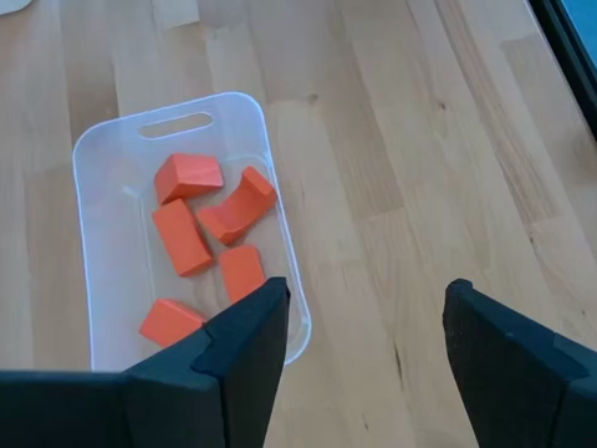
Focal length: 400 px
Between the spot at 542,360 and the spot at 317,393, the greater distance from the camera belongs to the spot at 317,393.
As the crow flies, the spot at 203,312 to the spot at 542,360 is 30.8 cm.
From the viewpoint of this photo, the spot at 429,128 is 37.0 cm away.
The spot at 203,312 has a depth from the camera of 34.0 cm.
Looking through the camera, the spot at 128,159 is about 34.2 cm away.
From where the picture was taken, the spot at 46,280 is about 36.2 cm away.
